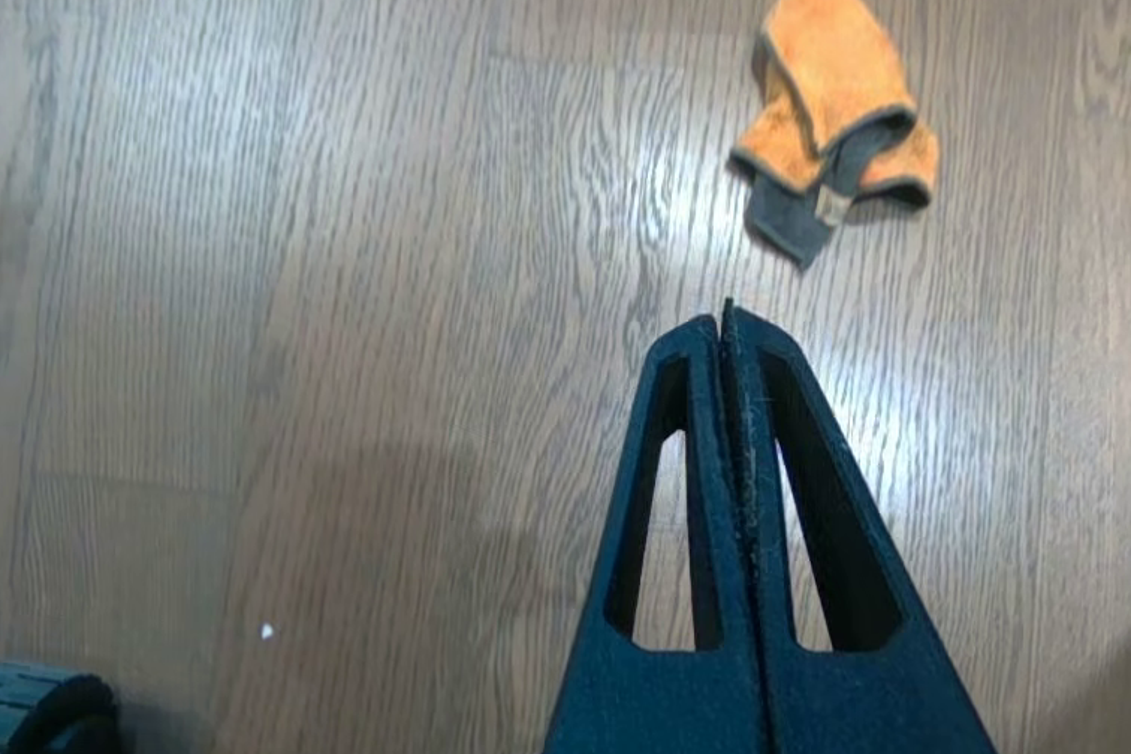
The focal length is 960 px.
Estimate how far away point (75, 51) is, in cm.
62.0
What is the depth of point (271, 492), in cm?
59.6
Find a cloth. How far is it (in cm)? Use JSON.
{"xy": [837, 147], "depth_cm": 57.8}
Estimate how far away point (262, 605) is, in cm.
59.0
